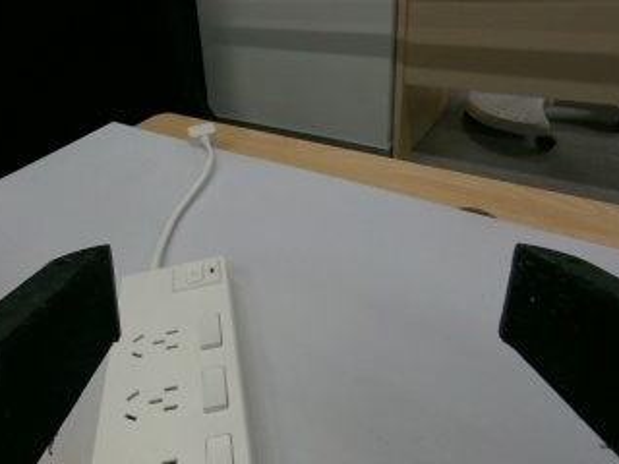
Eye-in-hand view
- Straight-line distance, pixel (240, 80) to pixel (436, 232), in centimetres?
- 156.6 centimetres
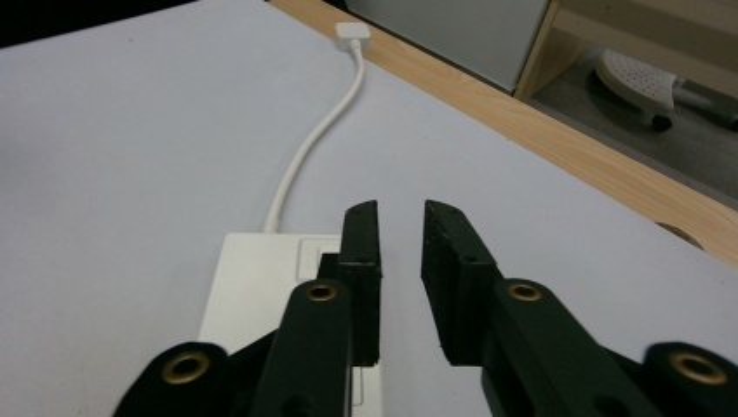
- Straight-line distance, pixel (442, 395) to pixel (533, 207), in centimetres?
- 15.4 centimetres
